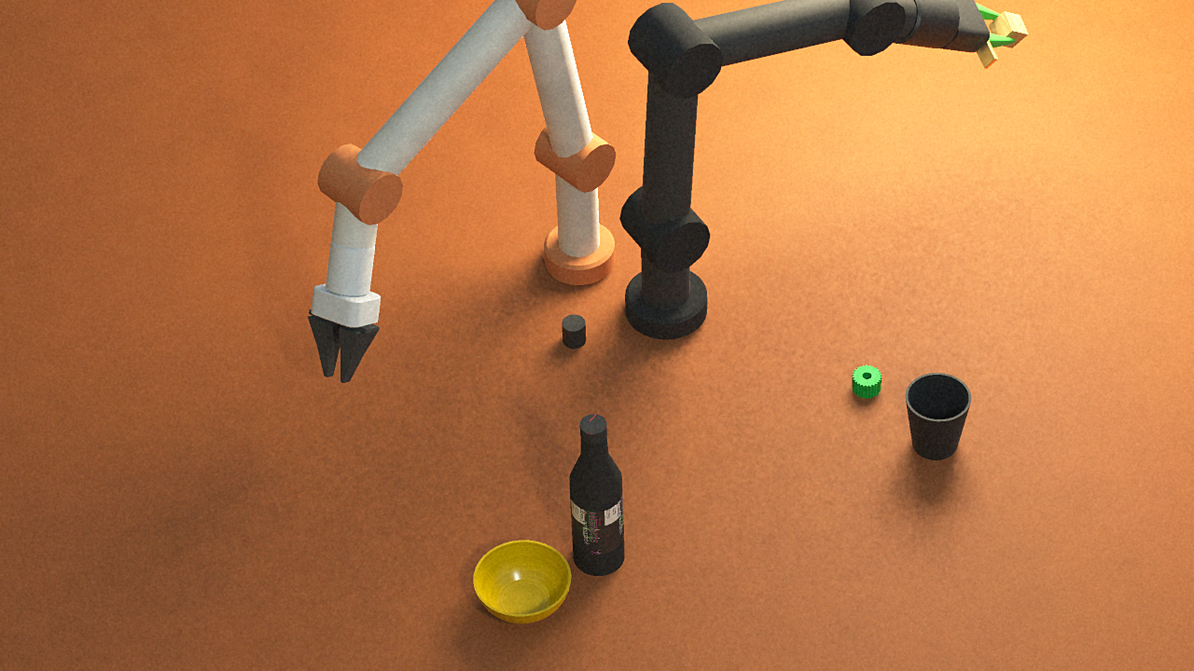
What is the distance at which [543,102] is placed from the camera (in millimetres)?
3903

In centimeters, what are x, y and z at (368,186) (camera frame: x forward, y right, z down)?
(377.9, -26.3, -17.1)

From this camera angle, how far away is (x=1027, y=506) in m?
3.847

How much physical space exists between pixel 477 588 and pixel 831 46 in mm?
1061

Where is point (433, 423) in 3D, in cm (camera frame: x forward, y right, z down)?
(396.2, -19.8, 10.7)

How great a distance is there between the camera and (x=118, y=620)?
3.768m

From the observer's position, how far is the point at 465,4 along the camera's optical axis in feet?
14.728

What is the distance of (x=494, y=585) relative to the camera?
3774mm

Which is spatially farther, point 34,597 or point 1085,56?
point 1085,56

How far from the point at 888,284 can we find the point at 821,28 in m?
0.412

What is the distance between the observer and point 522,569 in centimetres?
378.7

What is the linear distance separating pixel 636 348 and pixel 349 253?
41.6 cm

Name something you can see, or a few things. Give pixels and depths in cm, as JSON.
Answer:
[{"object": "bowl", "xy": [522, 581], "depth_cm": 378.5}, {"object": "cup", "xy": [937, 414], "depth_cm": 392.0}]

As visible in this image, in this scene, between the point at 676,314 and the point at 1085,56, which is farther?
the point at 1085,56

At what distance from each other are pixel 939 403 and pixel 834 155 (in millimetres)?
485

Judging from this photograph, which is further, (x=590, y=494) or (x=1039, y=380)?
(x=1039, y=380)

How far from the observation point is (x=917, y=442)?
3887 millimetres

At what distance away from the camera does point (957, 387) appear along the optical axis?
388.1 cm
